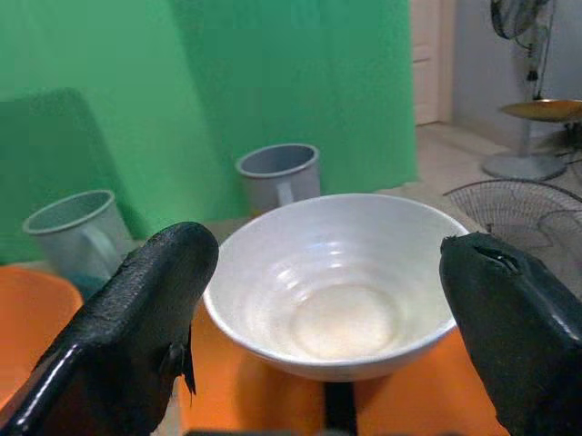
**Depth estimate for the bowl @ column 337, row 282, please. [centimetres]**
27.5 cm.

**Which is closer to where the photo was taken from, the spot at column 321, row 351 or the spot at column 278, row 162?**
The spot at column 321, row 351.

**How far is the bowl @ column 337, row 282 located from the spot at column 278, row 162 (centimetres)?**
17.3 cm.

**Range to the spot at column 253, row 322 (centimetres)?**
23.0 cm.

